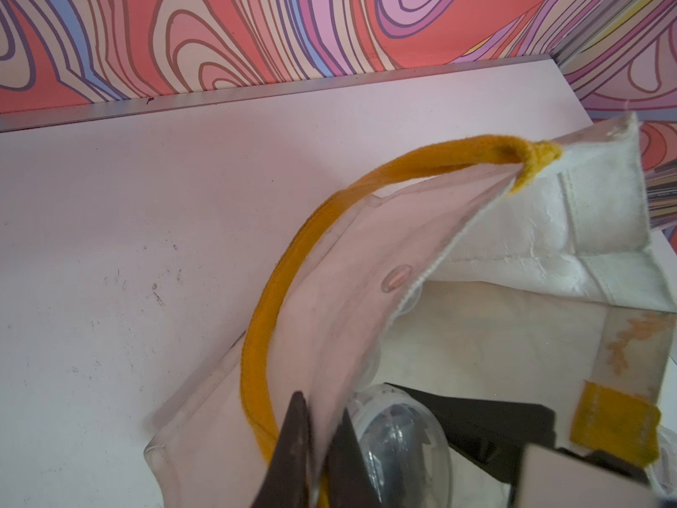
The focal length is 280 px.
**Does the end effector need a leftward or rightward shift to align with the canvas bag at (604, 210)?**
right

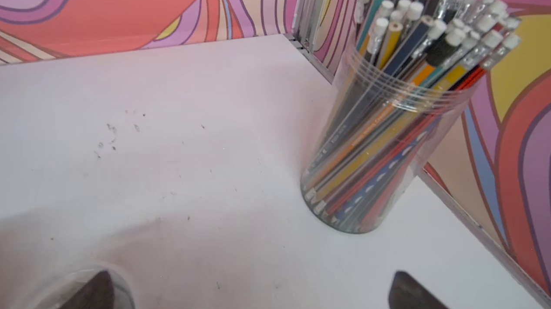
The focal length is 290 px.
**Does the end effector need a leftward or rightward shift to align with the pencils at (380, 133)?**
right

